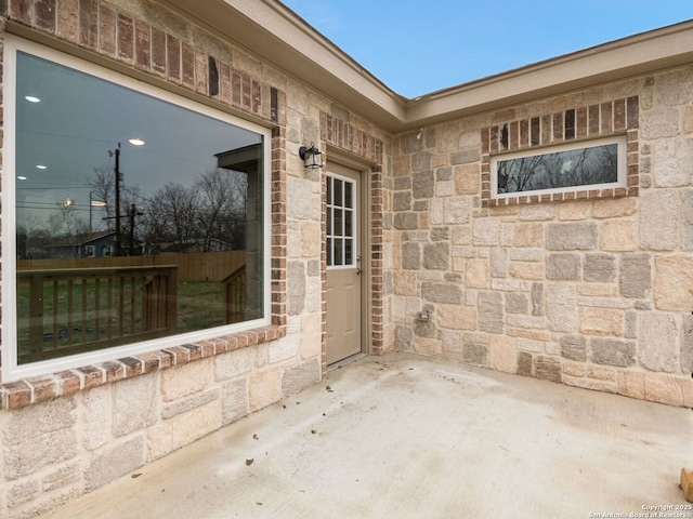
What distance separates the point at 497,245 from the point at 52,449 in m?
3.72

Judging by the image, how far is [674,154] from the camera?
286 cm

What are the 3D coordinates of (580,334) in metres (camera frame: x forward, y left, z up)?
(3.25, -2.15, -0.69)

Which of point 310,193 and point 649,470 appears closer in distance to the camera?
point 649,470

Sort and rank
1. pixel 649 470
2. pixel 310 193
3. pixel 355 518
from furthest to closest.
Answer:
pixel 310 193
pixel 649 470
pixel 355 518

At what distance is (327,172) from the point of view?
3.70 m

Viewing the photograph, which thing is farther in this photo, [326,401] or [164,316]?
[326,401]

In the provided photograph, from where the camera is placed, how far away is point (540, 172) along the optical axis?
11.4 ft

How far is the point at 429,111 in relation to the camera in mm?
3838

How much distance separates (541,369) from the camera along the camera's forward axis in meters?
3.43

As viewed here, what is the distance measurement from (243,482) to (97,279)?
136 cm

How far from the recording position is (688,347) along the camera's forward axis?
2816 millimetres

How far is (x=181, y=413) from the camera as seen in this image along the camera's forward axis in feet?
7.27

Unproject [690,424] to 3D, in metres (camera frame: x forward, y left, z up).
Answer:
(2.52, -2.45, -1.18)

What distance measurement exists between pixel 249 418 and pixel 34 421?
4.20 feet

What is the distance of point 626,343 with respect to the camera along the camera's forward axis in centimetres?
304

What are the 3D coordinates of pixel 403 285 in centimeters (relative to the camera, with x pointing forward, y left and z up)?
(433, -70, -32)

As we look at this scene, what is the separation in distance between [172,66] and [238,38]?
1.93 feet

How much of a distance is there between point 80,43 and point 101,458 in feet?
6.95

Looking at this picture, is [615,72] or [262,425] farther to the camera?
[615,72]

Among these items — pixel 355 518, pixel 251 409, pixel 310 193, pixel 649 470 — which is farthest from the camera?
pixel 310 193

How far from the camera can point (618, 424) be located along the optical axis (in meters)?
2.53

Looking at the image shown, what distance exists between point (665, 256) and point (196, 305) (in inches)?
145
